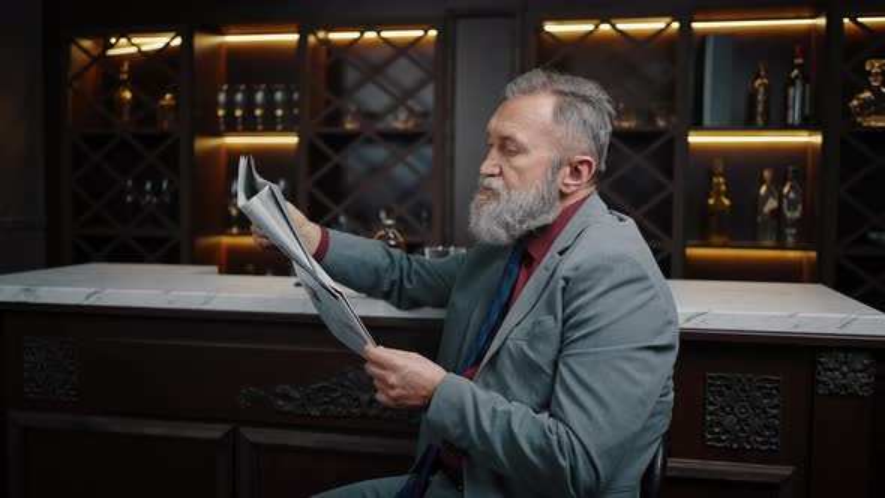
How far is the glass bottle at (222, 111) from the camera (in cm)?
409.4
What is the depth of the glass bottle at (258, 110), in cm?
402.3
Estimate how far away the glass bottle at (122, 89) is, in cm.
416.4
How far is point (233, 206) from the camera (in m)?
4.195
